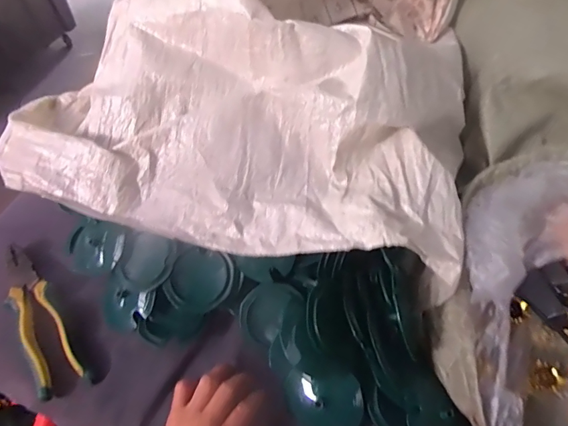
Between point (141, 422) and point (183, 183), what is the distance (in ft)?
0.783

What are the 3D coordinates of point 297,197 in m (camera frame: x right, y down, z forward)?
(0.013, -0.016, 0.405)

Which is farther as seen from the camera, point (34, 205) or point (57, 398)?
point (34, 205)

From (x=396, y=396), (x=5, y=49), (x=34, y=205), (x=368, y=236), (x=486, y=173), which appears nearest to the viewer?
(x=368, y=236)

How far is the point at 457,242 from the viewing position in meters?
0.371

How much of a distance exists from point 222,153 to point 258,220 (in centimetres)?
7.6

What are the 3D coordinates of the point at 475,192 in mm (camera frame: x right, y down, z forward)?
(197, -21, 424)

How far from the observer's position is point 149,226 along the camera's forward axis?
41.4 cm

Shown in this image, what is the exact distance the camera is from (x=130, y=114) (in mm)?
444

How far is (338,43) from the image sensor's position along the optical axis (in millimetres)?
412

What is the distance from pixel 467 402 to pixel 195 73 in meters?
0.419

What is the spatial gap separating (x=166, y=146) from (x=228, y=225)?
0.339ft

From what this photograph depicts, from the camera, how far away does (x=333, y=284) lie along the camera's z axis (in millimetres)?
395

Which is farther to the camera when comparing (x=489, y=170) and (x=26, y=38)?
(x=26, y=38)

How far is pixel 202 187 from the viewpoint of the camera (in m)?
0.407

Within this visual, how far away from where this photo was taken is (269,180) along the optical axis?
0.408 m

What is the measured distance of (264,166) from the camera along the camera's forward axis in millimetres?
408

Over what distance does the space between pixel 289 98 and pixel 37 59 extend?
4.772 ft

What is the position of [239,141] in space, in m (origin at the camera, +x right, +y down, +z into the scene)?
(-0.044, -0.070, 0.403)

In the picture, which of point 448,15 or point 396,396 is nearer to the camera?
point 396,396

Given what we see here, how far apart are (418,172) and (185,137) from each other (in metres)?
0.228

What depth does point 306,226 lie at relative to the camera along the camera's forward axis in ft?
1.241

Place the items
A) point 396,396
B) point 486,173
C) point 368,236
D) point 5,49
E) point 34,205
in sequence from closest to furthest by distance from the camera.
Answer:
1. point 368,236
2. point 396,396
3. point 486,173
4. point 34,205
5. point 5,49
